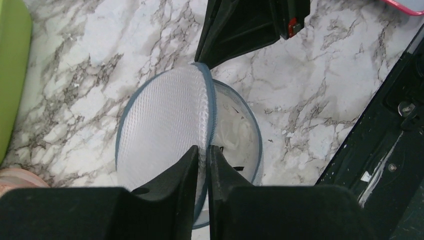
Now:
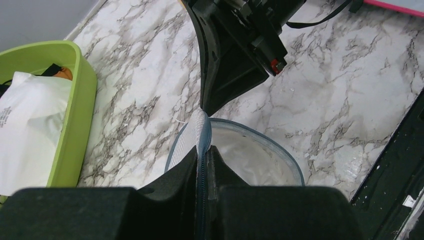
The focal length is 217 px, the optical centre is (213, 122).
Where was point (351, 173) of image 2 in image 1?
[323, 151]
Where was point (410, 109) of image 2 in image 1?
[375, 95]
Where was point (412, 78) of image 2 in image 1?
[380, 66]
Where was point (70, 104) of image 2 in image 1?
out of view
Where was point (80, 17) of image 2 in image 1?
out of view
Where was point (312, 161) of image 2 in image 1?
[288, 138]
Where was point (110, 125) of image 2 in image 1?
[53, 84]
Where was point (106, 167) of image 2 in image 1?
[49, 137]
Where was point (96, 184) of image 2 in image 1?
[34, 158]
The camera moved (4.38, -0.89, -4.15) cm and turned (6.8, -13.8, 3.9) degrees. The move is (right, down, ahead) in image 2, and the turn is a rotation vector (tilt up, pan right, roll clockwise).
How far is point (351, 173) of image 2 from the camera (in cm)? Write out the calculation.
In image 1: (323, 151)
Lens distortion: small
Corrected for the turn = (323, 151) rotated by (-6.8, 13.8, -3.9) degrees = (407, 174)
Disparity in x = 407 − 351 = 56 px
Pixels from centre = 407 − 213 = 194 px
Depth = (focal length × move right − pixels from centre × move ahead) / disparity = (217 × 4.38 − 194 × (-4.15)) / 56 = (950.46 − (-805.1)) / 56 = 1755.56 / 56 = 31.3 cm
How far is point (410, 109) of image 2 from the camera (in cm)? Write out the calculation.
In image 1: (375, 95)
Lens distortion: small
Corrected for the turn = (375, 95) rotated by (-6.8, 13.8, -3.9) degrees = (471, 102)
Disparity in x = 471 − 410 = 61 px
Pixels from centre = 471 − 213 = 258 px
Depth = (focal length × move right − pixels from centre × move ahead) / disparity = (217 × 4.38 − 258 × (-4.15)) / 61 = (950.46 − (-1070.7)) / 61 = 2021.16 / 61 = 33.1 cm
